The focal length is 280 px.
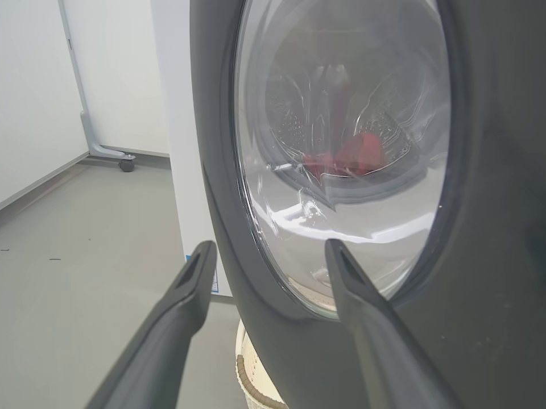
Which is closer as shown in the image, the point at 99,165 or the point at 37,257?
the point at 37,257

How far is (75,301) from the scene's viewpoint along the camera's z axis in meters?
0.50

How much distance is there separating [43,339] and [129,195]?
45.0 centimetres

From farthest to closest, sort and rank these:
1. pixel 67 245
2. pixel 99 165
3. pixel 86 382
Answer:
pixel 99 165, pixel 67 245, pixel 86 382

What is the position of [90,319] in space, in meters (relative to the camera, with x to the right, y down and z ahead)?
(-0.337, 0.213, 0.487)

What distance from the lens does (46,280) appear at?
51.8cm

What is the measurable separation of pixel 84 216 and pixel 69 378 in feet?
1.32

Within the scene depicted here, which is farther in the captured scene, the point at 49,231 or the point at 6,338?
the point at 49,231

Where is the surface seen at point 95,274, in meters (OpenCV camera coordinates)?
(-0.372, 0.147, 0.563)

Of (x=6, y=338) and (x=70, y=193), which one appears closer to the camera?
(x=6, y=338)

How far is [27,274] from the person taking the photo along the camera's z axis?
515 mm

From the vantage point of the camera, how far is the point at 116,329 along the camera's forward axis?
19.17 inches

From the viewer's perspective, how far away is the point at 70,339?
0.45 metres

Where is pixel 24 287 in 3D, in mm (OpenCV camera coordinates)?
(-472, 157, 494)

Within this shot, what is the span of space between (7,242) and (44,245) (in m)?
0.07

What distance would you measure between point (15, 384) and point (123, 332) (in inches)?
6.46

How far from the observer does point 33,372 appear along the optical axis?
15.50 inches

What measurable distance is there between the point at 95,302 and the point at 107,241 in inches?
6.70

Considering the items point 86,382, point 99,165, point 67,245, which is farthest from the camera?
point 99,165

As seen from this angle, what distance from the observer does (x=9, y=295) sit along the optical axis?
47.3 centimetres

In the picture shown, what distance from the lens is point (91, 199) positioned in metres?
0.74

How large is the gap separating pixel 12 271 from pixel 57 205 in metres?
0.22

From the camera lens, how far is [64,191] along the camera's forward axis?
0.74 m
